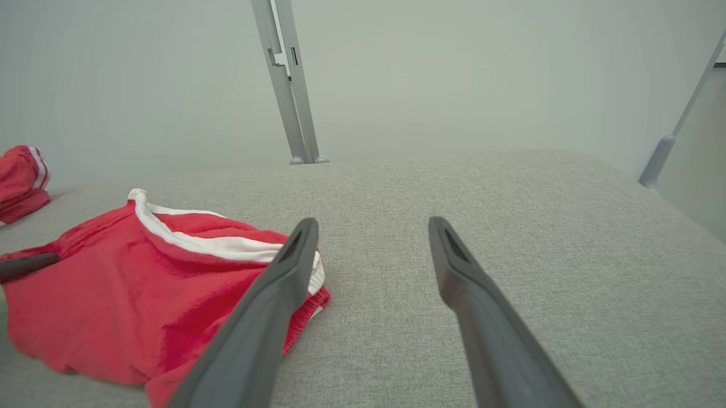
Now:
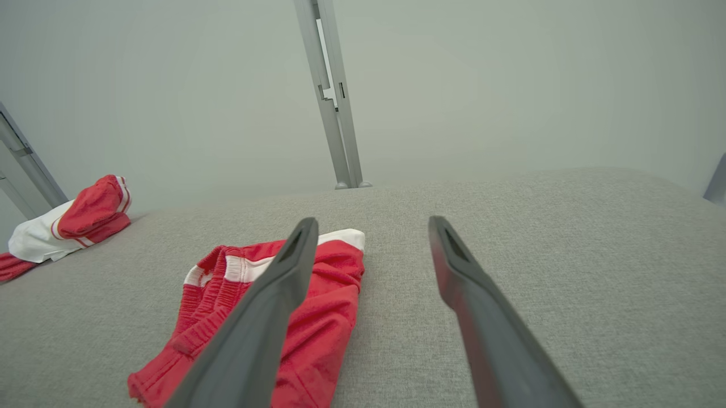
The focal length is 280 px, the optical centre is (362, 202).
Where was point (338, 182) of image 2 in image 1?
[293, 157]
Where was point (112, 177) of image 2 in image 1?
[24, 148]
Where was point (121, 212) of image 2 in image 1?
[39, 188]
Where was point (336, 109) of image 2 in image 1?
[288, 77]
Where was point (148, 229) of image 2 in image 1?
[68, 207]
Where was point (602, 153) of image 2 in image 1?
[551, 135]
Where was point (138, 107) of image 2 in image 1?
[60, 66]
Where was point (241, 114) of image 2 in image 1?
[182, 78]
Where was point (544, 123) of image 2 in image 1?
[500, 103]
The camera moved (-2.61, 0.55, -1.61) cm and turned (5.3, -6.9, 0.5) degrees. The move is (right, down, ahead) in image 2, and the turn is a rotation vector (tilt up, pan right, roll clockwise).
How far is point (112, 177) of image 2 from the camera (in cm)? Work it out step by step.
Same point in image 1: (24, 148)
Lens distortion: too large to triangulate
Depth: about 47.1 cm
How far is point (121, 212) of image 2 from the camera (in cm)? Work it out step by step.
Same point in image 1: (39, 188)
Lens distortion: too large to triangulate
Depth: about 48.7 cm
